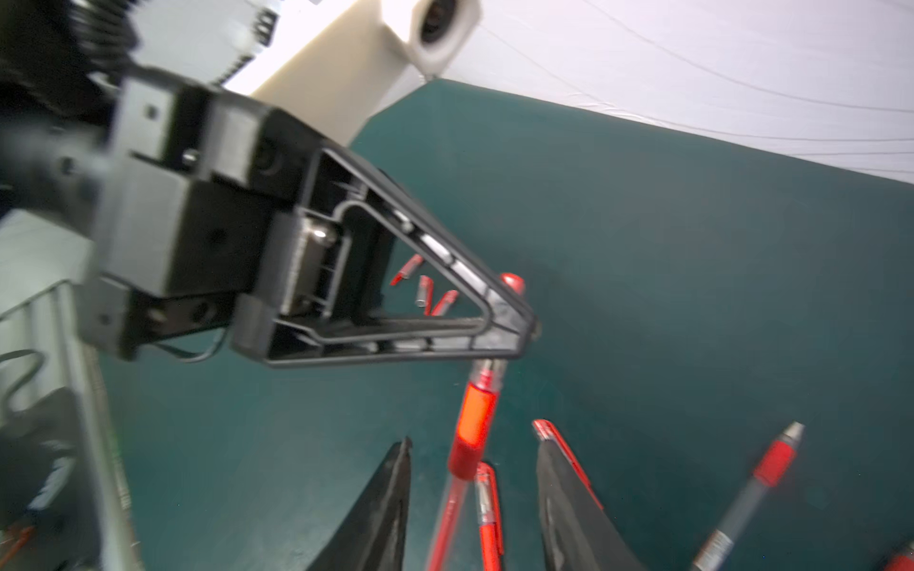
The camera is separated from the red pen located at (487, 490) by 23.4 cm.
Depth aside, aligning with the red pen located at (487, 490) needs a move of 1.4 cm right and 14.6 cm down.
